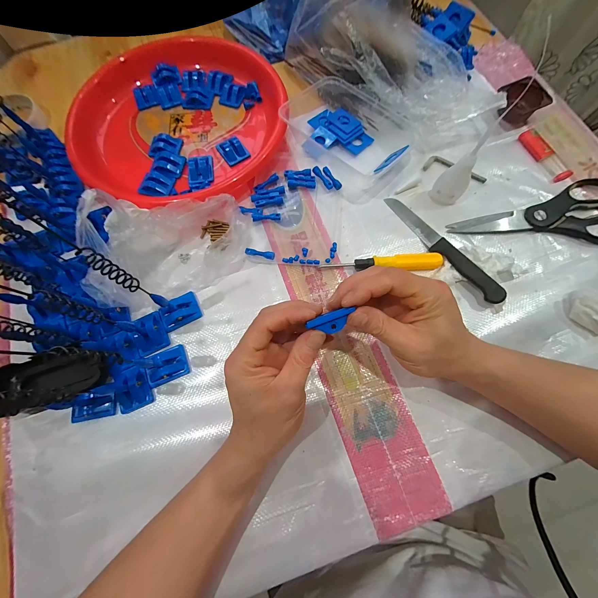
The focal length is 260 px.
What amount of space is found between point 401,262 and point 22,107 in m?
0.646

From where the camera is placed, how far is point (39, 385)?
0.316m

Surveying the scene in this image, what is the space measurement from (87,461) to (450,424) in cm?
36.7

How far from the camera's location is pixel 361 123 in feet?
1.227

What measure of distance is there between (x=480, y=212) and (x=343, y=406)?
298 mm

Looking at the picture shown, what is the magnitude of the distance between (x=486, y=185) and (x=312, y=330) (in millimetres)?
323

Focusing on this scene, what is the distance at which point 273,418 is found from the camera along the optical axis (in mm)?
199

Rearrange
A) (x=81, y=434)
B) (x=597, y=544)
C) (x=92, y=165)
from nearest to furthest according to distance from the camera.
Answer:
(x=81, y=434) < (x=92, y=165) < (x=597, y=544)

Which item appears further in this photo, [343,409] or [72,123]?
[72,123]

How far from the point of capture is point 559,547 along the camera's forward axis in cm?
82.6

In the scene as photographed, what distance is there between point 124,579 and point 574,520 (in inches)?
51.13

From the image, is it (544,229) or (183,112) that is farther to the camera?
(183,112)

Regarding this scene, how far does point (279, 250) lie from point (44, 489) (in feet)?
1.130

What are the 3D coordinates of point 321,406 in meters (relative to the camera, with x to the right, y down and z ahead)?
(0.024, 0.112, 0.272)

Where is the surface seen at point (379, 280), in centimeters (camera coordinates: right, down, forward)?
(6.2, -1.5, 20.2)

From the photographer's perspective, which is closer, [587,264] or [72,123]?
[587,264]

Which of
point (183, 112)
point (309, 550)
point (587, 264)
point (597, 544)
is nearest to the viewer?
point (309, 550)

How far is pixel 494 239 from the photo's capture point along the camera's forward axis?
12.68 inches

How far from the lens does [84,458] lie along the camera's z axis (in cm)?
26.2

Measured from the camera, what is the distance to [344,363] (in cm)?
28.2

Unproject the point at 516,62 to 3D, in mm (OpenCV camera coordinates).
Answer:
(335, -365, 403)

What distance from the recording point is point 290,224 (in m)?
0.338

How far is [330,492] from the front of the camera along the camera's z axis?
0.817 feet
